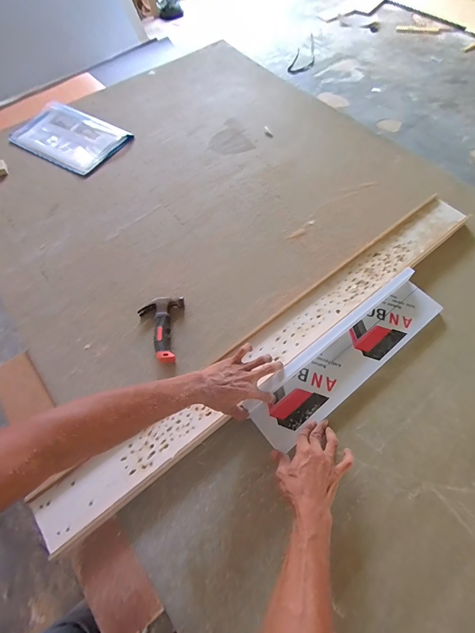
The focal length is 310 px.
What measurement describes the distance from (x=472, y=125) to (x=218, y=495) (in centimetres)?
281.9

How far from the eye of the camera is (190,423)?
0.600 metres

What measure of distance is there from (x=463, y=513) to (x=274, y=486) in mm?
325

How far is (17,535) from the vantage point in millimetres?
1144

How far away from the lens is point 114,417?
383 mm

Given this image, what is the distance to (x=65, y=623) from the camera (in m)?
0.503

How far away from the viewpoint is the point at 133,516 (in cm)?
53.6

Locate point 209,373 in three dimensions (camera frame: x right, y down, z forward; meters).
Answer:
(-0.049, 0.101, 0.547)

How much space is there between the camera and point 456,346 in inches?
26.40

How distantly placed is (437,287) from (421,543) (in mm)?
524

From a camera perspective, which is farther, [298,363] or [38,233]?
[38,233]

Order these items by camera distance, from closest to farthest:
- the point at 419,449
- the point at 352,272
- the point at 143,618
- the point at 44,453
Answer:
the point at 44,453 < the point at 143,618 < the point at 419,449 < the point at 352,272

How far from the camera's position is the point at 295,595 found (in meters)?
0.353

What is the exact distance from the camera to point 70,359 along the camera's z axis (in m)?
0.680

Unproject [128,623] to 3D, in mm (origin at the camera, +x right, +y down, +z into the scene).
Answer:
(-166, 466, 465)

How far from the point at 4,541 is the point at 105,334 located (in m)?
1.057

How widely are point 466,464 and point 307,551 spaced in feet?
1.202

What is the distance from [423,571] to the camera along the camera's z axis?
0.493 meters

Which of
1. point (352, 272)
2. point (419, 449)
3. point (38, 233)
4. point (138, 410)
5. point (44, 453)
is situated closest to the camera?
point (44, 453)

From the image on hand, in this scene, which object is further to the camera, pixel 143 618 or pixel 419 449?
pixel 419 449

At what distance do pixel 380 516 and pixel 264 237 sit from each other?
2.148 ft

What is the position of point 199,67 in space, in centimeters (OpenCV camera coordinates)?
(-14.4, -94.6, 122.0)

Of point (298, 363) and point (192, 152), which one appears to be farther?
point (192, 152)
